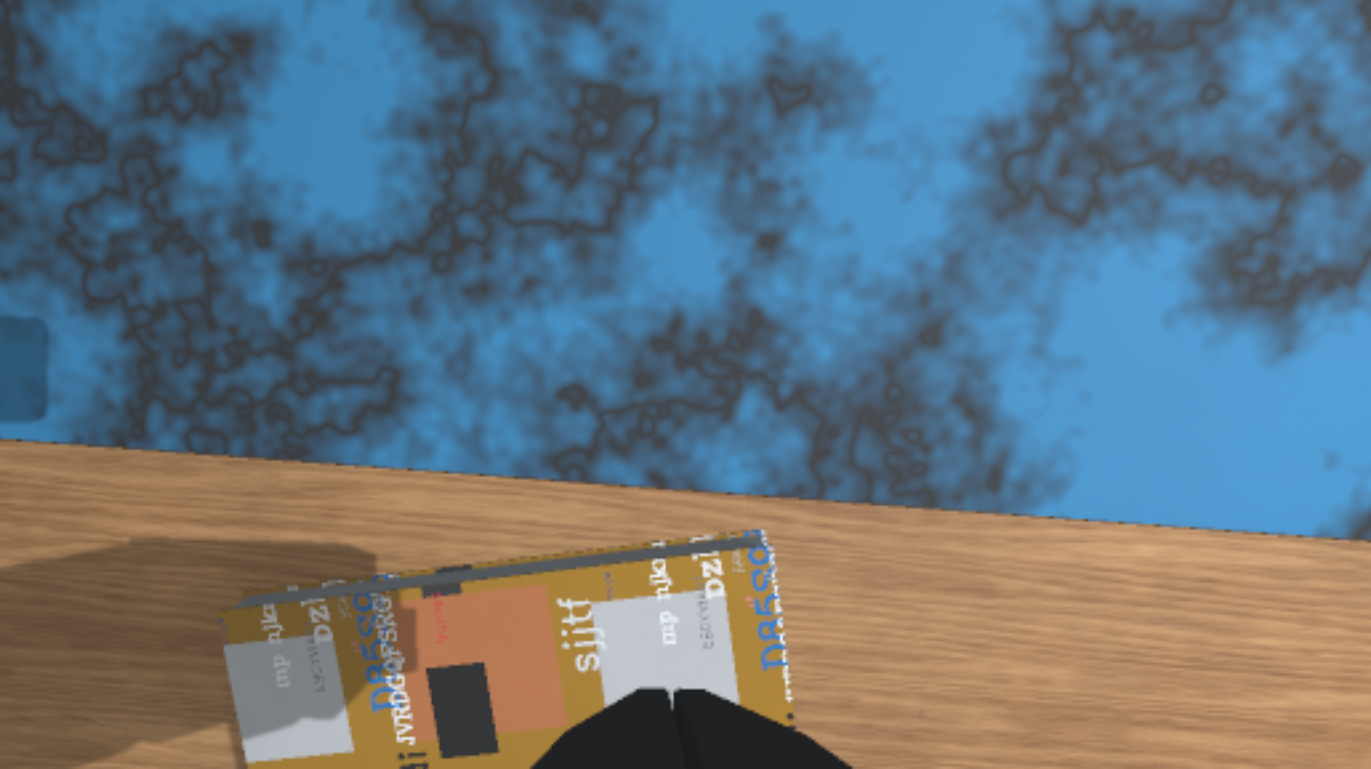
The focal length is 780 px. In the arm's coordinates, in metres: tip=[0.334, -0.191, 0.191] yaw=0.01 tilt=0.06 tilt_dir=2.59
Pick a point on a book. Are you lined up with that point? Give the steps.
Book: pixel (464, 709)
Where the gripper would land: (662, 521)
Gap right in the image ≈ -0.061 m
Gap up in the image ≈ -0.057 m
Image right, in the arm's axes = (cos(yaw), sin(yaw)) = (cos(0.01), sin(0.01)) = (1.000, 0.010)
Image up, in the arm's axes = (-sin(yaw), cos(yaw)) = (-0.010, 1.000)
Move = gap right × image right + gap up × image up = -0.061 × (1.000, 0.010) + (-0.057) × (-0.010, 1.000) = (-0.060, -0.058) m
Target = tip + move = (0.334, -0.191) + (-0.060, -0.058) = (0.274, -0.249) m
Distance to move = √((-0.060)² + (-0.058)²) = 0.083 m
Lined up (within 0.02 m)? 0.083 ≥ 0.02, so no
